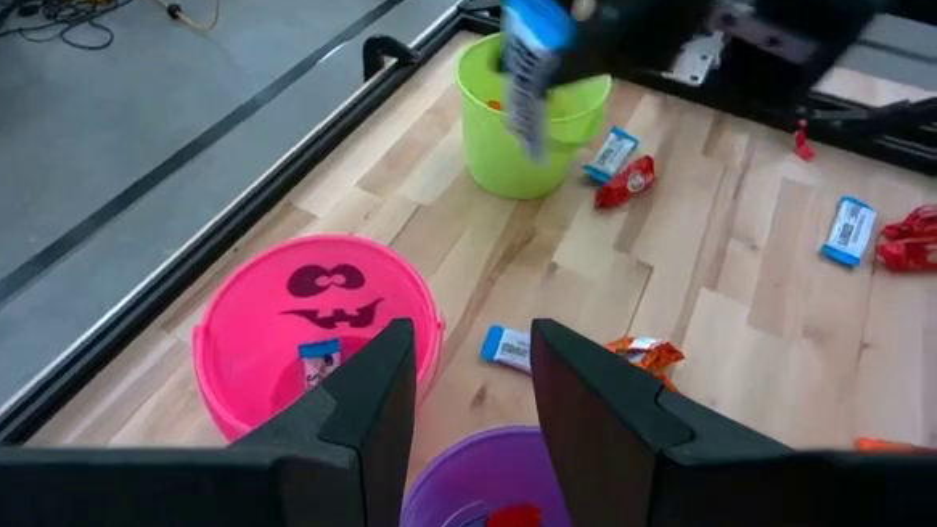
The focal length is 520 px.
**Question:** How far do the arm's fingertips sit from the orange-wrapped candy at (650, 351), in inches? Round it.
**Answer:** Distance is 13 inches.

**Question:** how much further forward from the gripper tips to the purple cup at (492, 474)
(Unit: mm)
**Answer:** Around 146 millimetres to go.

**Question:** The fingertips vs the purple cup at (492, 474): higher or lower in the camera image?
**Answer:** The fingertips are higher in the camera image.

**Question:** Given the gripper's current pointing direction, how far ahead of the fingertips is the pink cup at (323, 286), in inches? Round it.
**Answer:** It's 10 inches.

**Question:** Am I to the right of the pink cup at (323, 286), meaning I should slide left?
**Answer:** Yes

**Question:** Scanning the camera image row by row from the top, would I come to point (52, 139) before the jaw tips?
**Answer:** Yes.

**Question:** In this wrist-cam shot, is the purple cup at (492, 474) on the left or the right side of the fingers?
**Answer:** right

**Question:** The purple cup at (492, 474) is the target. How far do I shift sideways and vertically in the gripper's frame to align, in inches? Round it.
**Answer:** Shift 1 inch to the right and 7 inches down.

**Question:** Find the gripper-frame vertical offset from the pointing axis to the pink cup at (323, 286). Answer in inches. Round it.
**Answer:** The up/down move of the end effector in its own frame that lines it up with the pink cup at (323, 286) is 4 inches down.

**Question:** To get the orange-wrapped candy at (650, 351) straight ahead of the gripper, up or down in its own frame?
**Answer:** The gripper should go down.

